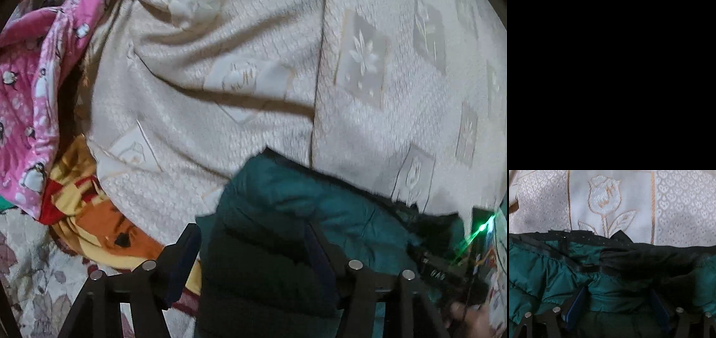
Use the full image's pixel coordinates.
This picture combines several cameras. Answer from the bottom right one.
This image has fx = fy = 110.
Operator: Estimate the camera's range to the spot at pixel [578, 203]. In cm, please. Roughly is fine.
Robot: The depth is 13 centimeters.
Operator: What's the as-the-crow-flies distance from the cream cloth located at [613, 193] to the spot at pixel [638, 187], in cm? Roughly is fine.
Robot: Just about 3 centimeters.
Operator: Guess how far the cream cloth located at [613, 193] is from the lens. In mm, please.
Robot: 126 millimeters or so.
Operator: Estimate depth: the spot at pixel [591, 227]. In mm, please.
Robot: I'd say 141 millimeters.
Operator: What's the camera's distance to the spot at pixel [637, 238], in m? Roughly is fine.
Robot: It's about 0.14 meters away.
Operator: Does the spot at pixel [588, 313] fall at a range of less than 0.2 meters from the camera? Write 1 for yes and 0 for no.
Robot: 1
